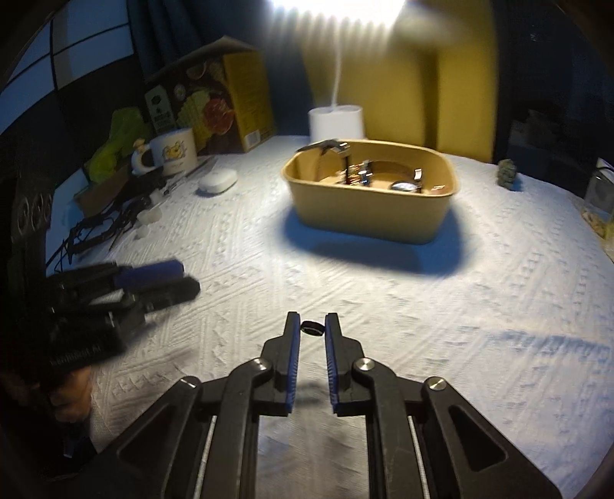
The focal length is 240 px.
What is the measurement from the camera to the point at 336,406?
2.58 inches

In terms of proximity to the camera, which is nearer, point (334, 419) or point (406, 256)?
point (334, 419)

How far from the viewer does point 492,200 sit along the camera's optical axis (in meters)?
0.233

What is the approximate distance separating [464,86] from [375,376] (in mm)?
408

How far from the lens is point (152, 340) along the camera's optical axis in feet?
0.529

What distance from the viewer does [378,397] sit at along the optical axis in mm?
61

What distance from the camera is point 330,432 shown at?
0.108m

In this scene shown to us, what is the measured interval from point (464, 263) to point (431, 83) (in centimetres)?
32.8

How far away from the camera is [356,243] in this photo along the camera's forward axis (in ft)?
0.694

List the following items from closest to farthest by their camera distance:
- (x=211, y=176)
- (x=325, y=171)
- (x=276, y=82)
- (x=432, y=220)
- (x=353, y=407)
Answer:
(x=353, y=407) → (x=432, y=220) → (x=325, y=171) → (x=211, y=176) → (x=276, y=82)

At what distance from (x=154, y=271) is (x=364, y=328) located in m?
0.162

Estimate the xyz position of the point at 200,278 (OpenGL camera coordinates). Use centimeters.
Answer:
(-10.6, -2.0, -20.6)

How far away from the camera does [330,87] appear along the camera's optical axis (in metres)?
0.345

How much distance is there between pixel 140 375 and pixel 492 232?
36.1cm

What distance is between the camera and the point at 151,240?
26.5 centimetres

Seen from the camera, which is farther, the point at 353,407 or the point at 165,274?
the point at 165,274

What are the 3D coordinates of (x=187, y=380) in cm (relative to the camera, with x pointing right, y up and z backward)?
(-4.3, -4.3, -6.5)
